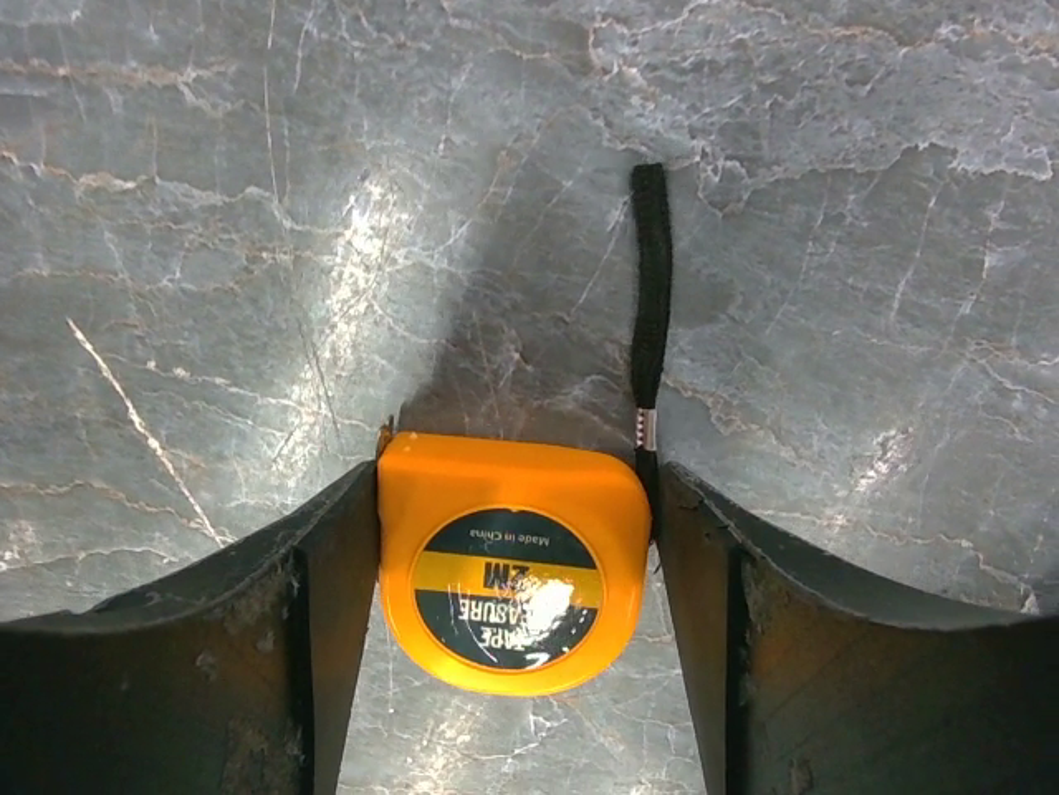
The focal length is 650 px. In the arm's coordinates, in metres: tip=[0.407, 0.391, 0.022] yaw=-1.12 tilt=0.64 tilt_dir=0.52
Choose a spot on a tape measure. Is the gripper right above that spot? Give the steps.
Tape measure: at (517, 542)
Where the gripper would land: (517, 476)
Offset right in the image ≈ 0.001 m
Offset up in the image ≈ -0.007 m
Image right, in the arm's axes = (cos(yaw), sin(yaw)) = (cos(-1.12), sin(-1.12)) = (0.436, -0.900)
Image up, in the arm's axes = (-sin(yaw), cos(yaw)) = (0.900, 0.436)
Move = offset right * image right + offset up * image up = 0.001 * (0.436, -0.900) + (-0.007) * (0.900, 0.436) = (-0.006, -0.004) m
New position = tip + move = (0.407, 0.391) + (-0.006, -0.004) = (0.401, 0.387) m
Length of the move = sqrt((-0.006)^2 + (-0.004)^2) = 0.007 m
Lined up (within 0.02 m)? 0.007 < 0.02, so yes
